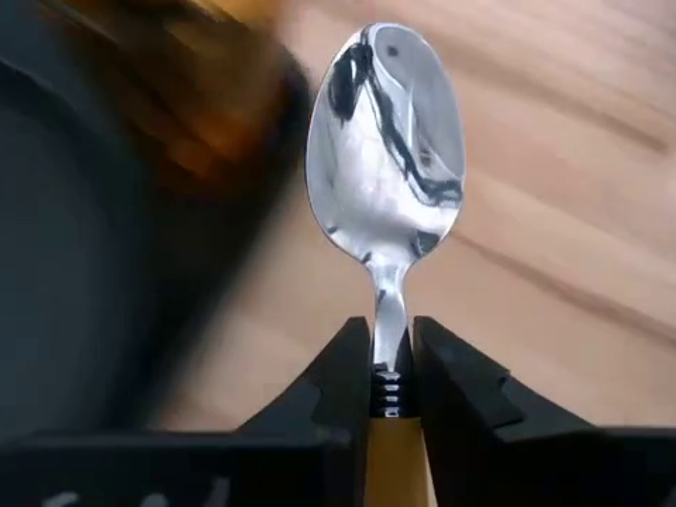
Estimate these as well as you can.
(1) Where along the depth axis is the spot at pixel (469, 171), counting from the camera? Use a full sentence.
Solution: The z-distance from the camera to the spot at pixel (469, 171) is 10.4 inches.
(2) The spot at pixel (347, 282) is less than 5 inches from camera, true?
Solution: no
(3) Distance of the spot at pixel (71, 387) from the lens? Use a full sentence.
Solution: The depth of the spot at pixel (71, 387) is 7.1 inches.
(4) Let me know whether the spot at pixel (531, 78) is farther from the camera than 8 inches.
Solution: yes
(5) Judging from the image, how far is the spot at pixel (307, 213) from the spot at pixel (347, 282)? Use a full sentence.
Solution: Measured point to point, the spot at pixel (307, 213) and the spot at pixel (347, 282) are 1.7 inches apart.
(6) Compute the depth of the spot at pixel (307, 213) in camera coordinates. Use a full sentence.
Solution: The distance from the camera to the spot at pixel (307, 213) is 9.5 inches.
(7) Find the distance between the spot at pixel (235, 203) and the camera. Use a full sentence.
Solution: From where the picture was taken, the spot at pixel (235, 203) is about 8.9 inches away.
